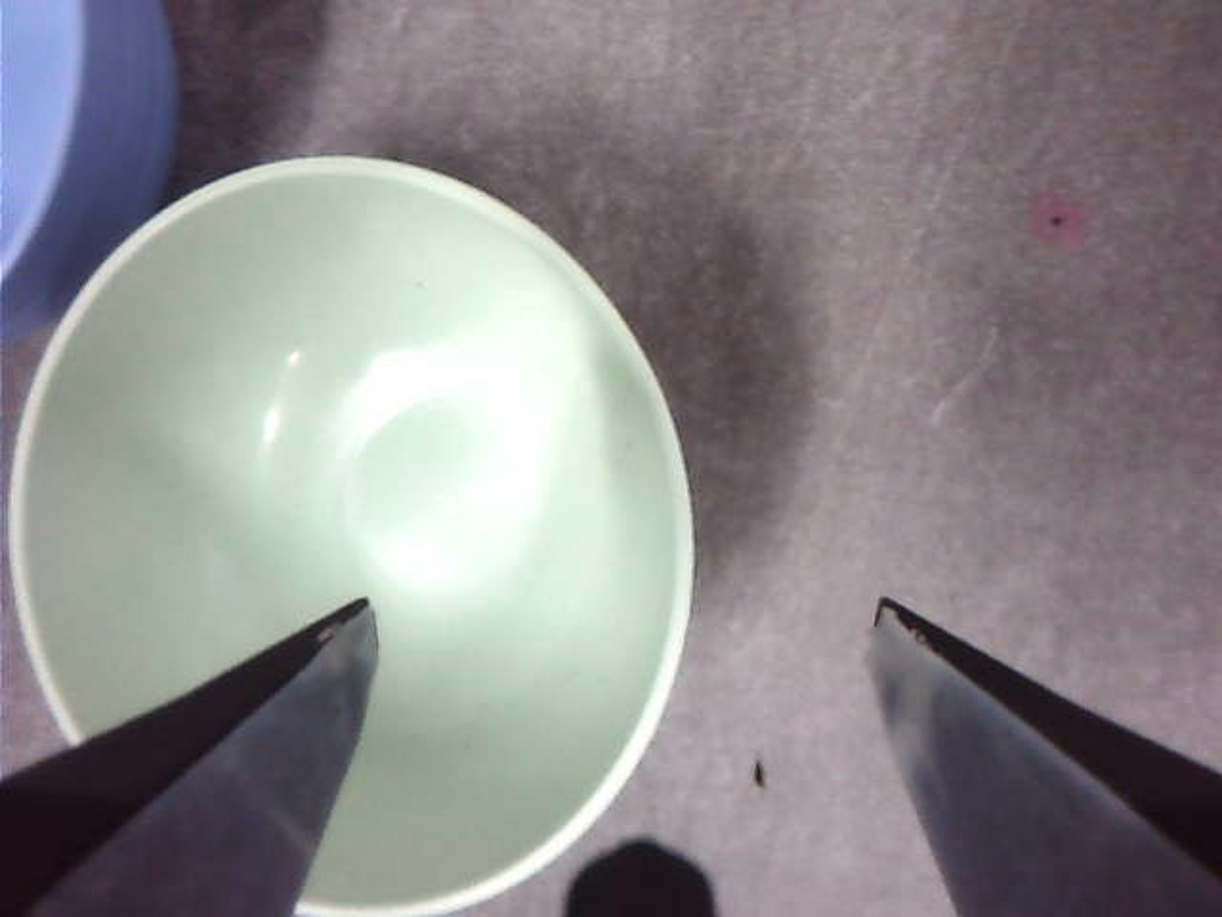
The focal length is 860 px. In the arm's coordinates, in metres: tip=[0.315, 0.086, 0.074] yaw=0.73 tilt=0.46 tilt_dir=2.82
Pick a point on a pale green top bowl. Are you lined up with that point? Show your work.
Pale green top bowl: at (337, 383)
Going straight down, the gripper lands at: (651, 604)
Gap right in the image ≈ -0.084 m
Gap up in the image ≈ 0.044 m
Image right, in the arm's axes = (cos(yaw), sin(yaw)) = (cos(0.73), sin(0.73)) = (0.745, 0.667)
Image up, in the arm's axes = (-sin(yaw), cos(yaw)) = (-0.667, 0.745)
Move = gap right × image right + gap up × image up = -0.084 × (0.745, 0.667) + 0.044 × (-0.667, 0.745) = (-0.092, -0.023) m
Target = tip + move = (0.315, 0.086) + (-0.092, -0.023) = (0.223, 0.063) m
Distance to move = √((-0.092)² + (-0.023)²) = 0.095 m
Lined up (within 0.02 m)? 0.095 ≥ 0.02, so no
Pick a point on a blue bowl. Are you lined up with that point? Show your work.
Blue bowl: at (86, 86)
Going straight down, the gripper lands at: (651, 604)
Gap right in the image ≈ -0.109 m
Gap up in the image ≈ 0.097 m
Image right, in the arm's axes = (cos(yaw), sin(yaw)) = (cos(0.73), sin(0.73)) = (0.745, 0.667)
Image up, in the arm's axes = (-sin(yaw), cos(yaw)) = (-0.667, 0.745)
Move = gap right × image right + gap up × image up = -0.109 × (0.745, 0.667) + 0.097 × (-0.667, 0.745) = (-0.146, 0.000) m
Target = tip + move = (0.315, 0.086) + (-0.146, 0.000) = (0.169, 0.086) m
Distance to move = √((-0.146)² + 0.000²) = 0.146 m
Lined up (within 0.02 m)? 0.146 ≥ 0.02, so no
